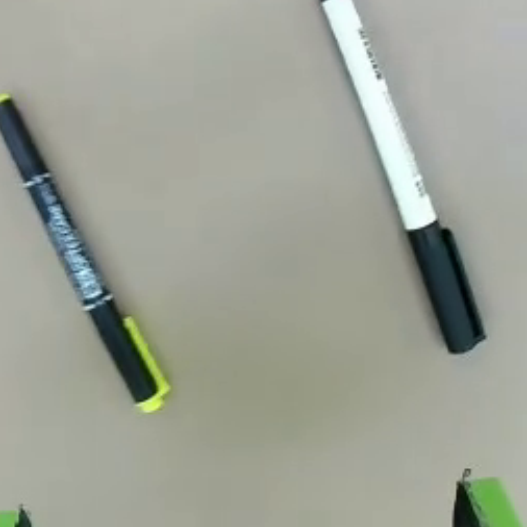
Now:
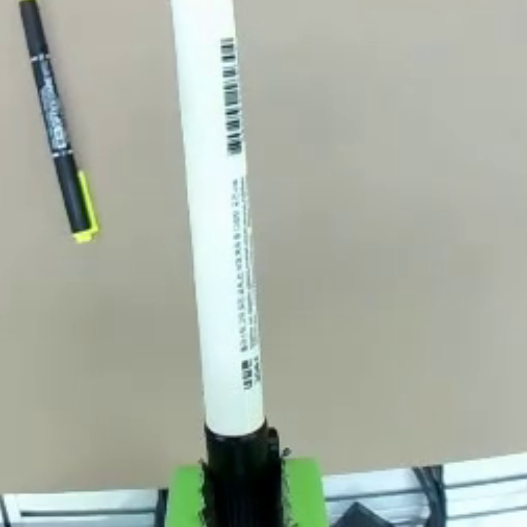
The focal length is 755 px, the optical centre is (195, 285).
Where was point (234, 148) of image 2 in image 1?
moved
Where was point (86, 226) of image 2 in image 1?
[152, 389]
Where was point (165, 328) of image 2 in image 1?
[282, 490]
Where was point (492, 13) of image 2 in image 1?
out of view
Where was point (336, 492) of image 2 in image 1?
out of view
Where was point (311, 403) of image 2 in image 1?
out of view
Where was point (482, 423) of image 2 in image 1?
out of view
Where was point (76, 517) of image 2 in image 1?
out of view
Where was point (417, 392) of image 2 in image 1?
out of view
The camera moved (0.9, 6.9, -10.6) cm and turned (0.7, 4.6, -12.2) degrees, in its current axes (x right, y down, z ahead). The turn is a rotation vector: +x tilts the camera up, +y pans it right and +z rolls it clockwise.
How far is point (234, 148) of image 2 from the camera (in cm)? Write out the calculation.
In image 1: it moved, so can't triangulate
Depth ≈ 11.7 cm
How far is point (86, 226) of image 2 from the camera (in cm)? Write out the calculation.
In image 1: (152, 389)
Lens distortion: small
Corrected for the turn = (152, 389) rotated by (-0.7, -4.6, 12.2) degrees = (69, 381)
Shift in y = 381 − 226 = 155 px
Pixels from centre = 381 − 285 = 96 px
Depth = (focal length × move down − pixels from centre × move ahead) ÷ shift = (755 × 6.9 − 96 × (-10.6)) ÷ 155 = (5209.5 − (-1017.6)) ÷ 155 = 6227.1 ÷ 155 = 40.2 cm
